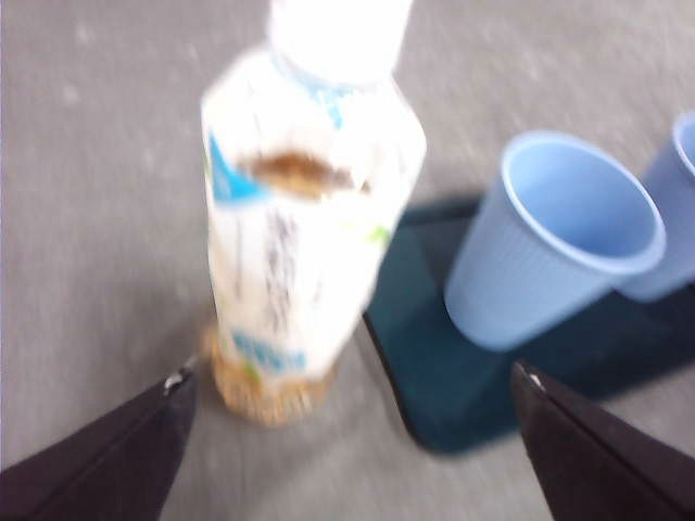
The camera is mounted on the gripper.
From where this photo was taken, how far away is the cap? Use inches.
About 4.2 inches
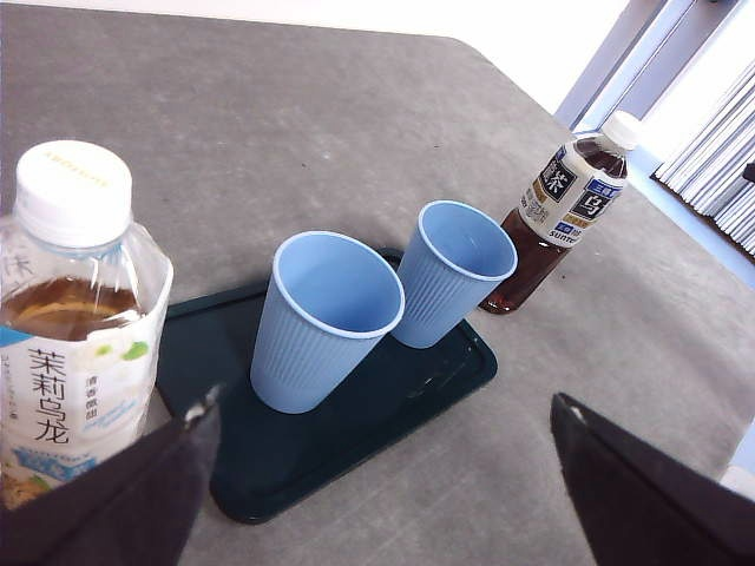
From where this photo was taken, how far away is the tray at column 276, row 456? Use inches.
About 13.8 inches
